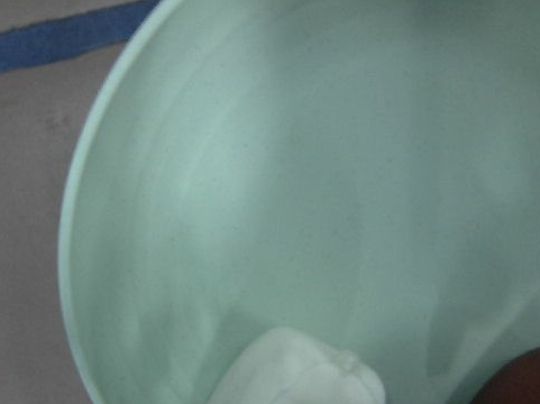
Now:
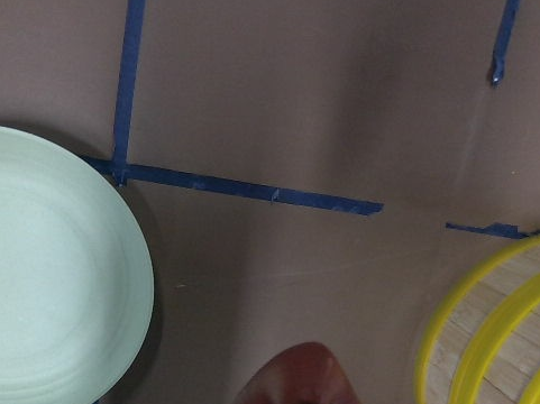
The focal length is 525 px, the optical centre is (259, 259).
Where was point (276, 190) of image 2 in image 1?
out of view
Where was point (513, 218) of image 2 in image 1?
out of view
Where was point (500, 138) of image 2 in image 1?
out of view
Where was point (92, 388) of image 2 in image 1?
out of view
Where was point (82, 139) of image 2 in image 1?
out of view
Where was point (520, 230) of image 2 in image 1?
out of view
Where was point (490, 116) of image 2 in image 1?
out of view
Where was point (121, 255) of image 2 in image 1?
out of view
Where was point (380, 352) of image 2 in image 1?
out of view
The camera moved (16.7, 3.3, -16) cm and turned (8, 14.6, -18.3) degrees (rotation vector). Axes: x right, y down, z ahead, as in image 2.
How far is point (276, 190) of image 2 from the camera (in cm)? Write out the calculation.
Match in image 1: out of view, so can't triangulate
Depth by eye ~ 35.8 cm
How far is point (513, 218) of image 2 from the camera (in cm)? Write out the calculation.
Match in image 1: out of view, so can't triangulate
Depth by eye ~ 39.2 cm
